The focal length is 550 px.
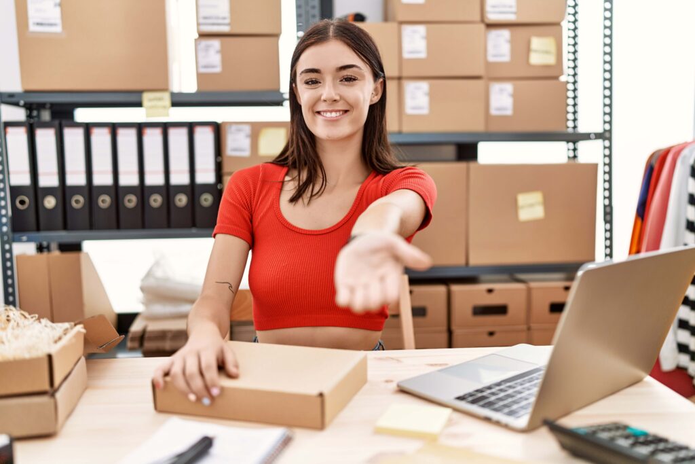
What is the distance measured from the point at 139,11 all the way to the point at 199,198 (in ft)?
2.07

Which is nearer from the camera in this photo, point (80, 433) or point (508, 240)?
point (80, 433)

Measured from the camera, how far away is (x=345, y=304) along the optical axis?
55 cm

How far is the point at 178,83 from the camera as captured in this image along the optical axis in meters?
1.99

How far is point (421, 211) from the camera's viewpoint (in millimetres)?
1084

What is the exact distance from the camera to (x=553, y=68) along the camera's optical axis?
1982 mm

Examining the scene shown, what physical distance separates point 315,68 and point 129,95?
91cm

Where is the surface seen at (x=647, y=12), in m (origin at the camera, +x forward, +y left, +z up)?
(2.50, -1.36, 1.00)

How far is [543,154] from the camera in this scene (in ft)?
8.13

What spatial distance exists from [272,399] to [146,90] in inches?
57.3

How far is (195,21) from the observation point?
73.5 inches

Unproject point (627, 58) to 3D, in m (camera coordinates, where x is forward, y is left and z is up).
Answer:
(2.52, -1.28, 0.80)

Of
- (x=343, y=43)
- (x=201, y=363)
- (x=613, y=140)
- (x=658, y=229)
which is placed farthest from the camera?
(x=613, y=140)

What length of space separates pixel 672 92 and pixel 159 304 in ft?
7.88

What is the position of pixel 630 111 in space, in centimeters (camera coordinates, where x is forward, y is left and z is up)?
(252, -129, 55)

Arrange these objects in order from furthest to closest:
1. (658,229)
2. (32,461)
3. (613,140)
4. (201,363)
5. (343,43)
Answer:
(613,140), (658,229), (343,43), (201,363), (32,461)

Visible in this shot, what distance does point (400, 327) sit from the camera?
1.97 meters

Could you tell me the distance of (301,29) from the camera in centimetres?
200

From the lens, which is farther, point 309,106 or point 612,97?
point 612,97

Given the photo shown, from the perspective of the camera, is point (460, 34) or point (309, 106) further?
point (460, 34)

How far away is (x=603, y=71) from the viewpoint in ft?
6.77

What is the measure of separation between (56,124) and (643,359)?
1781mm

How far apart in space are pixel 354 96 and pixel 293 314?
494 mm
